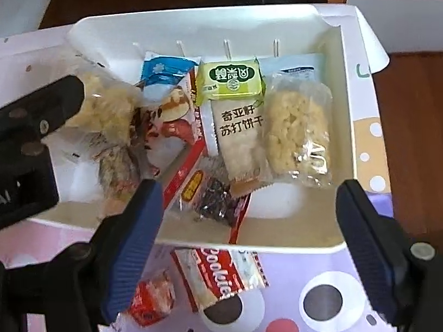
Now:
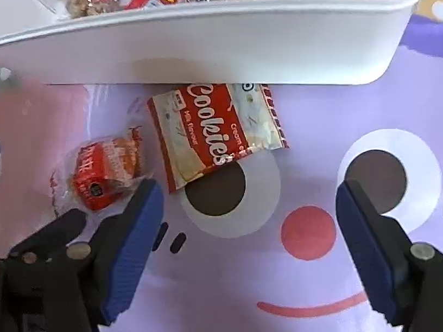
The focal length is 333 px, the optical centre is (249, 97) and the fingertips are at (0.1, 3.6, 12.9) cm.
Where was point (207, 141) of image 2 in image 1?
[218, 285]
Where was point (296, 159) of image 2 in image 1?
[274, 292]
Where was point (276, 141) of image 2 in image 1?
[261, 283]
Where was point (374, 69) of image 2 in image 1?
[323, 250]
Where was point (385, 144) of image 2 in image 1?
[330, 280]
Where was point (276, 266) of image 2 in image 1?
out of view
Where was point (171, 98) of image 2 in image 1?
[190, 255]
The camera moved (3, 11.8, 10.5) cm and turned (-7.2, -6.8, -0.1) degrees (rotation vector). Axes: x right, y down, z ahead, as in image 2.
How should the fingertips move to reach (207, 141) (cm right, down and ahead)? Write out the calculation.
Same point in image 1: (218, 285)
Lens distortion: too large to triangulate
Depth ~ 20.2 cm
Right of the camera = (x - centre x) * depth / focal length = (207 - 249) * 20.2 / 333 = -2.5 cm
Down from the camera = (y - centre y) * depth / focal length = (141 - 97) * 20.2 / 333 = 2.7 cm
From the fingertips = (right, down, depth) - fingertips = (-2.5, 2.7, 20.2) - (0.1, 3.6, 12.9) = (-2.6, -0.9, 7.3) cm
Between the fingers? no
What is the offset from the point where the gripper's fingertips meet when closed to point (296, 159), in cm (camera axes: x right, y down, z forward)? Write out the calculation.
Same point in image 1: (274, 292)
Lens distortion: too large to triangulate
Depth ~ 20.2 cm
Right of the camera = (x - centre x) * depth / focal length = (296 - 249) * 20.2 / 333 = 2.9 cm
Down from the camera = (y - centre y) * depth / focal length = (159 - 97) * 20.2 / 333 = 3.8 cm
From the fingertips = (right, down, depth) - fingertips = (2.9, 3.8, 20.2) - (0.1, 3.6, 12.9) = (2.8, 0.2, 7.3) cm
Between the fingers? no
